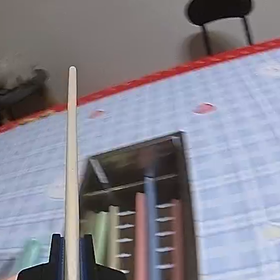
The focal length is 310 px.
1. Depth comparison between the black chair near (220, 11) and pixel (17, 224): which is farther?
The black chair near (220, 11).
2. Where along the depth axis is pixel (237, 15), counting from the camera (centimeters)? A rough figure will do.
Approximately 95 cm.
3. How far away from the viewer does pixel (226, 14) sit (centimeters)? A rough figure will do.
Approximately 97 cm.
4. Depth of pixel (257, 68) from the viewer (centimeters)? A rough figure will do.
Approximately 43 cm.
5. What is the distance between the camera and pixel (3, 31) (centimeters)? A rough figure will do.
Approximately 119 cm.
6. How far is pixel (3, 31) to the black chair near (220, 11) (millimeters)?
Approximately 888 mm.
